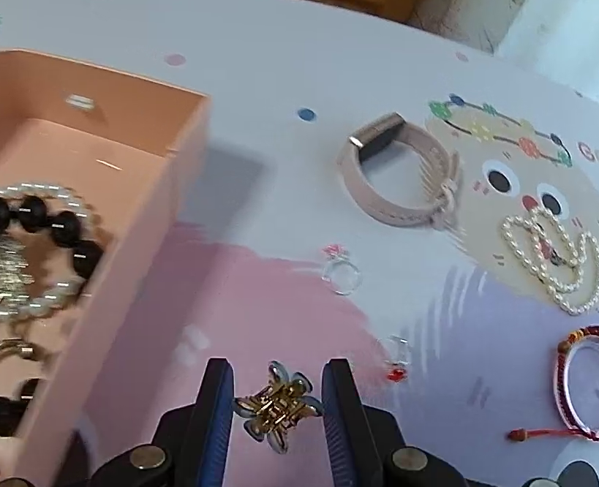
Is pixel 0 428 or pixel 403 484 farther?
pixel 0 428

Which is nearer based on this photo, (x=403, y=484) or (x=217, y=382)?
(x=403, y=484)

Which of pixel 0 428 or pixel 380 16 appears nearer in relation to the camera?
pixel 0 428

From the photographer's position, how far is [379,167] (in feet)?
0.80

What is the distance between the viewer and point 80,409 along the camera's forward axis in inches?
5.62

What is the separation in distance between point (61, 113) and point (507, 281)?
0.824 ft

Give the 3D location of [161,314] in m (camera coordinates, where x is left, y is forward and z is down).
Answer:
(0.056, 0.174, 0.028)

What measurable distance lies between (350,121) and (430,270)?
0.334 feet

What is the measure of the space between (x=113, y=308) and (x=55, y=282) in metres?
0.04

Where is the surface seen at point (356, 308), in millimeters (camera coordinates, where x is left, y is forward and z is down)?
(-25, 196, 28)

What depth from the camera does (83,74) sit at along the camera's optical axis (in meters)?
0.18

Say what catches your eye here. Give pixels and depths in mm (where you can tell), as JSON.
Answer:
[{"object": "pearl necklace", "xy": [558, 262]}, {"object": "pink box", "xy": [134, 248], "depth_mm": 150}, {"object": "red string bracelet", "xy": [592, 386]}, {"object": "pink watch", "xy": [401, 185], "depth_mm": 241}, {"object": "black bead bracelet", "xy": [7, 311]}, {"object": "gold knot brooch", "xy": [279, 412]}]

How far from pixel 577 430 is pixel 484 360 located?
0.07m

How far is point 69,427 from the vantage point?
136mm

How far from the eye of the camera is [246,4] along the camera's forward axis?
308mm

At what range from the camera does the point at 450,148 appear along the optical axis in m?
0.27

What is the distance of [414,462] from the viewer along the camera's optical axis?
3.00 inches

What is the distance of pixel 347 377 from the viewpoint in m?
0.11
